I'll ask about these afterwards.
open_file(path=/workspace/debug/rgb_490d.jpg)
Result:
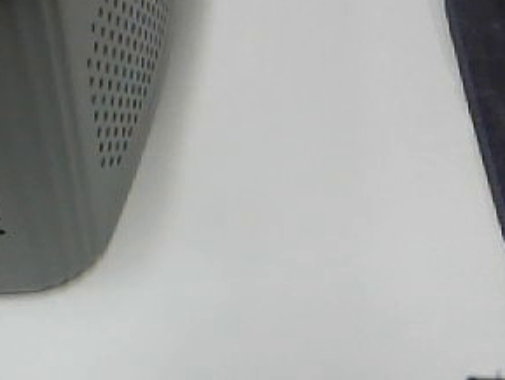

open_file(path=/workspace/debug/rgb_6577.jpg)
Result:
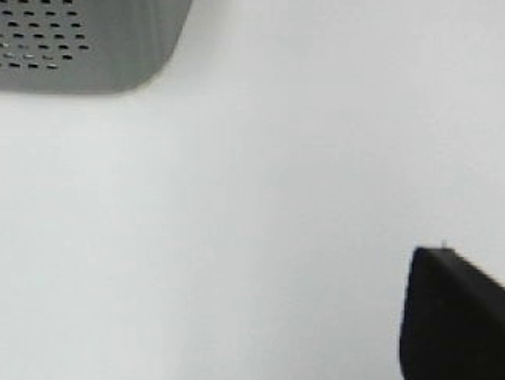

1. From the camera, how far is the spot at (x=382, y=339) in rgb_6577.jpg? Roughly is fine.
Approximately 388 mm.
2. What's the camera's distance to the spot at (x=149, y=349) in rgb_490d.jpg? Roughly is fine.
Approximately 406 mm.
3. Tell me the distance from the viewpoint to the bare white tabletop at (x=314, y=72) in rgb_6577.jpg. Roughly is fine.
Approximately 447 mm.
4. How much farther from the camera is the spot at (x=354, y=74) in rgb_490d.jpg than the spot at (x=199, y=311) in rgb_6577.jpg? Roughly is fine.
144 mm.
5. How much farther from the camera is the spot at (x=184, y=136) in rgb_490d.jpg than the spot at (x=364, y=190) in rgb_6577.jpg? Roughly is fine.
81 mm.
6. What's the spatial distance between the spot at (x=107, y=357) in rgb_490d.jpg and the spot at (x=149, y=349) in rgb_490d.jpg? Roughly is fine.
Approximately 20 mm.
